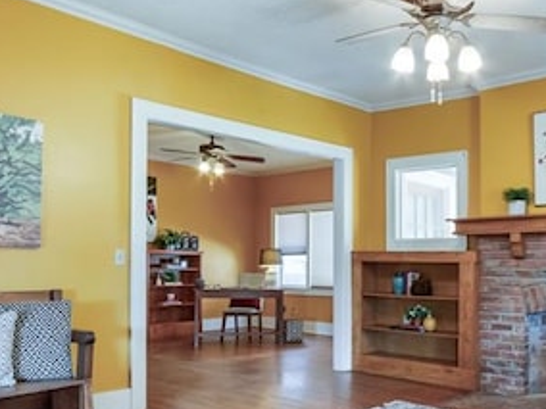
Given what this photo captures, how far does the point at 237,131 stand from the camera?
17.4 feet

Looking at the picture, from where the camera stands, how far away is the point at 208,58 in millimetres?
5176

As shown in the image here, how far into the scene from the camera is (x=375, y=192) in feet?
20.9

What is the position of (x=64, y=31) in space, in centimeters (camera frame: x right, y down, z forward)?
(-133, -114, 446)

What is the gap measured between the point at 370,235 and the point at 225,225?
14.4ft

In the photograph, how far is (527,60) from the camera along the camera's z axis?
4654 millimetres

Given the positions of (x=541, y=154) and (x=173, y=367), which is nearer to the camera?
(x=541, y=154)

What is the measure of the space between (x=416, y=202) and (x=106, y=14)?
10.7 feet

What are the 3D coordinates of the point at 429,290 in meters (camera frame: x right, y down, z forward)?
(1.61, 0.89, 5.67)

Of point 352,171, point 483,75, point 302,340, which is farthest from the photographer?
point 302,340

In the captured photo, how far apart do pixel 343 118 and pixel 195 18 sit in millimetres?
2206

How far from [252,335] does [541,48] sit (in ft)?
20.5

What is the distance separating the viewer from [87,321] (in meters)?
4.39

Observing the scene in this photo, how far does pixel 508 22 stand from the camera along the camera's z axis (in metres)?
3.12

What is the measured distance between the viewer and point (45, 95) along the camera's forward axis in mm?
4343

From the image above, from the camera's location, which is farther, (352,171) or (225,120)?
(352,171)

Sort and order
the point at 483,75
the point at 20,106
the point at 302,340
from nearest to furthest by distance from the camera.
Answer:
1. the point at 20,106
2. the point at 483,75
3. the point at 302,340

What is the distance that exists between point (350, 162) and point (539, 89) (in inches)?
83.7

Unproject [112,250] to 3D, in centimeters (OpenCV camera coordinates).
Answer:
(-111, 36, 454)

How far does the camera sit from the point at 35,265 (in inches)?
165

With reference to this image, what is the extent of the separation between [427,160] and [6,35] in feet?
12.0

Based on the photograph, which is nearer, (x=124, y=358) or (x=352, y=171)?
(x=124, y=358)

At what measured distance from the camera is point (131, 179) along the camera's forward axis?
4.67 m
